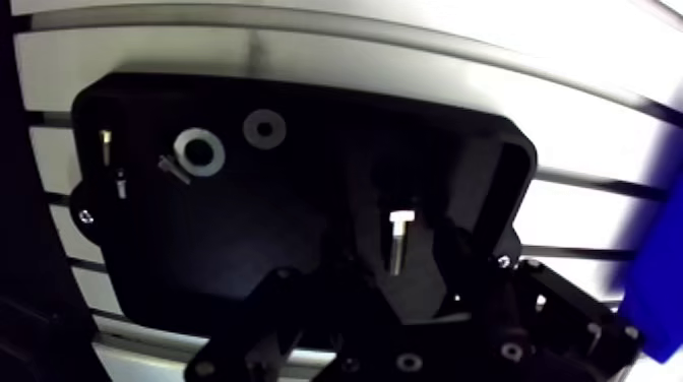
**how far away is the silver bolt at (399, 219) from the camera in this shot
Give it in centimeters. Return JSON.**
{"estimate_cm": 16.7}

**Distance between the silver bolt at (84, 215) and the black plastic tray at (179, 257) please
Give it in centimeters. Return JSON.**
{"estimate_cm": 5.7}

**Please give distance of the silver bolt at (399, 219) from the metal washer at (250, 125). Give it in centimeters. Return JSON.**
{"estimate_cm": 7.5}

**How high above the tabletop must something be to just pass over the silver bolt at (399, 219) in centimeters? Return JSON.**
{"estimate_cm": 1.9}

